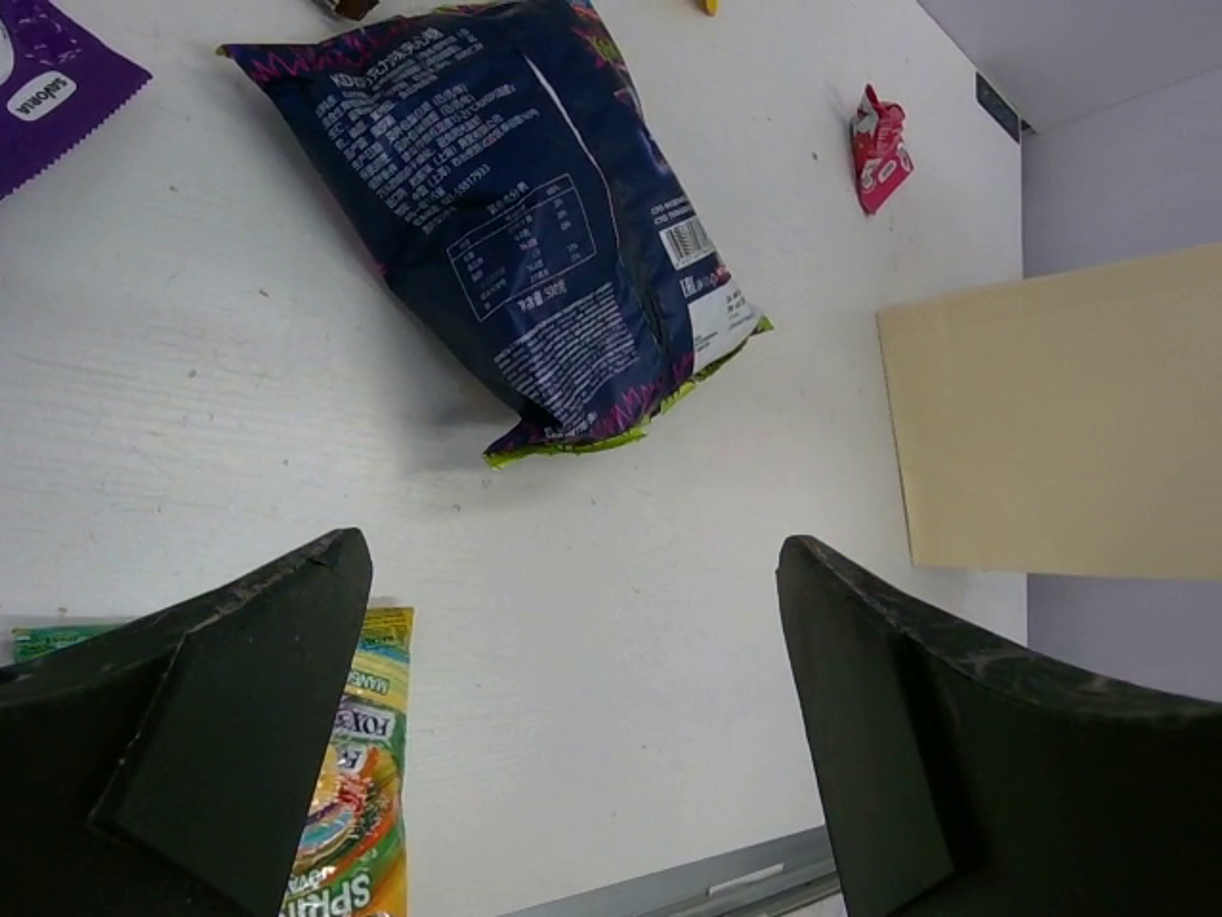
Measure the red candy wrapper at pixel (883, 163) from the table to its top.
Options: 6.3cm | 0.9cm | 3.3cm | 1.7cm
3.3cm
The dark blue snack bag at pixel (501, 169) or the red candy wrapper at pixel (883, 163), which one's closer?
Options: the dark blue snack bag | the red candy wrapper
the dark blue snack bag
